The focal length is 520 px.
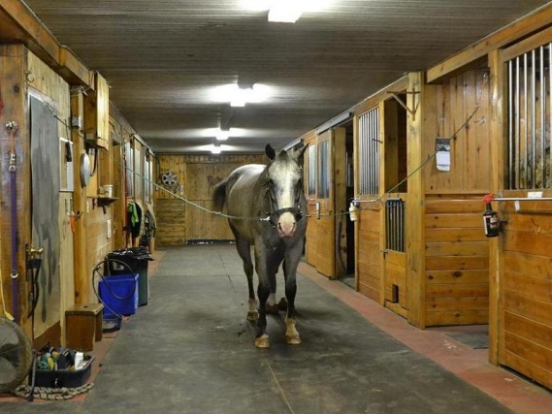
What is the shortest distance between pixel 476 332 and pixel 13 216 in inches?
156

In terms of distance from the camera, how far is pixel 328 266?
27.0 ft

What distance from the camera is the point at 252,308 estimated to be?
521 cm

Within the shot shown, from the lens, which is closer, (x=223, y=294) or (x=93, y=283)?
(x=93, y=283)

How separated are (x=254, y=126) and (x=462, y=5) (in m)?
5.85

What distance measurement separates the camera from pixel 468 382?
3391mm

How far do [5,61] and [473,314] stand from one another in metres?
4.46

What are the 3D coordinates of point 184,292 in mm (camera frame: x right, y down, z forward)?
(-1202, 1124, 6774)

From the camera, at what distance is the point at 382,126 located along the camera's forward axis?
5881 mm

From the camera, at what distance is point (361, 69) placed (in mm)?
4876

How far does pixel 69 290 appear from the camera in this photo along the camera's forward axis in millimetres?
4380

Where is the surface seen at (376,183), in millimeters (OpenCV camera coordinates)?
(1206, -279, 6201)

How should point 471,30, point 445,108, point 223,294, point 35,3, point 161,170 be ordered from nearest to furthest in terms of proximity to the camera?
point 35,3 < point 471,30 < point 445,108 < point 223,294 < point 161,170

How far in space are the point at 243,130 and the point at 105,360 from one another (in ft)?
20.0

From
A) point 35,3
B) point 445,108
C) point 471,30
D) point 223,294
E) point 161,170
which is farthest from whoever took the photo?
point 161,170

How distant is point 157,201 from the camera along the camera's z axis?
46.0 feet

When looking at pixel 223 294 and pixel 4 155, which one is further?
pixel 223 294

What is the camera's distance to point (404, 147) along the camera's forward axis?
6.07 metres

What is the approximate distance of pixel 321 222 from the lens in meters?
8.74

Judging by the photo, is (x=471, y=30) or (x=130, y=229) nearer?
(x=471, y=30)

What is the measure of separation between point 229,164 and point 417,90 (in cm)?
1004

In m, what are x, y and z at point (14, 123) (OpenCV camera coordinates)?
(-1.63, -0.52, 3.17)

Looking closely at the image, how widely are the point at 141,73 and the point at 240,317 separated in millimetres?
2610
